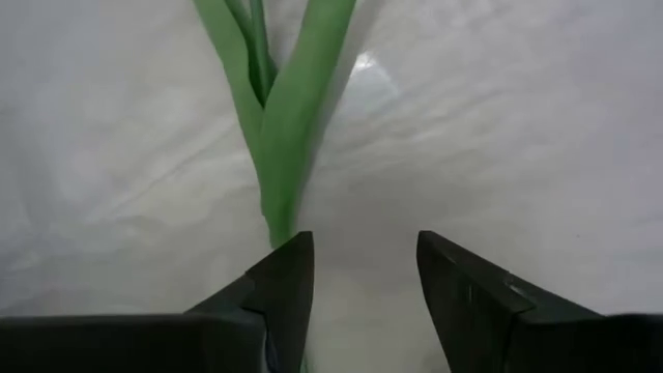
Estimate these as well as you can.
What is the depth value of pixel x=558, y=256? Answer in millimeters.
125 mm
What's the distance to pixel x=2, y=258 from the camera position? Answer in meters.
0.136 m
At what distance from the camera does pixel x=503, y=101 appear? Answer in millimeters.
120 mm
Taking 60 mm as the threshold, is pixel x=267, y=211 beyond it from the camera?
yes
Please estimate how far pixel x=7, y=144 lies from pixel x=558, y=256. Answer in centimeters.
21.7 cm
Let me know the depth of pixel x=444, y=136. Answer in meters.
0.122 m
